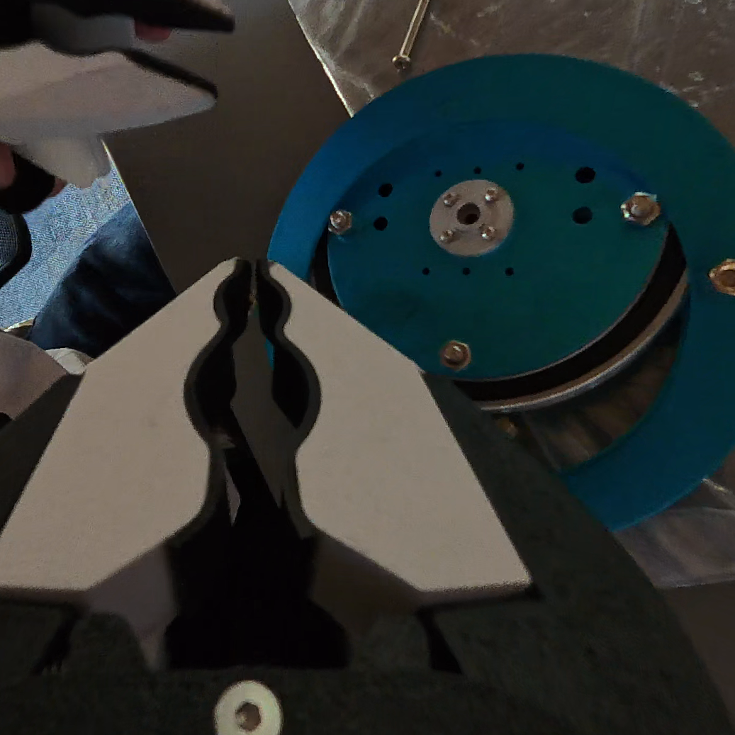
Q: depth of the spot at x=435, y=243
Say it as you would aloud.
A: fifteen centimetres
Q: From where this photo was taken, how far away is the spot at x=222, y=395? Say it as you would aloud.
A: eleven centimetres
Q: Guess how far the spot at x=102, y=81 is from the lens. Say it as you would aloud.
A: fourteen centimetres
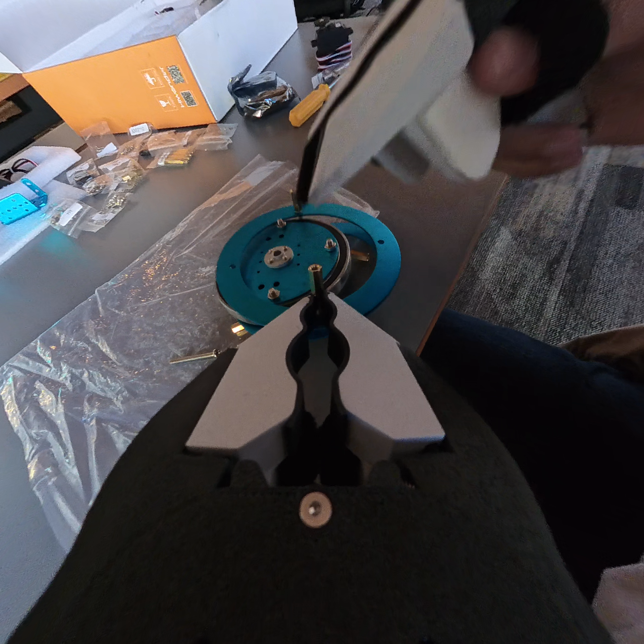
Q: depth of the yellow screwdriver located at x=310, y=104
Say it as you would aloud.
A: thirty-two centimetres
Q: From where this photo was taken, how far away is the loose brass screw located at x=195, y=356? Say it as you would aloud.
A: nineteen centimetres
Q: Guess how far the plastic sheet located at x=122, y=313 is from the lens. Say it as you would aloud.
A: twenty-three centimetres
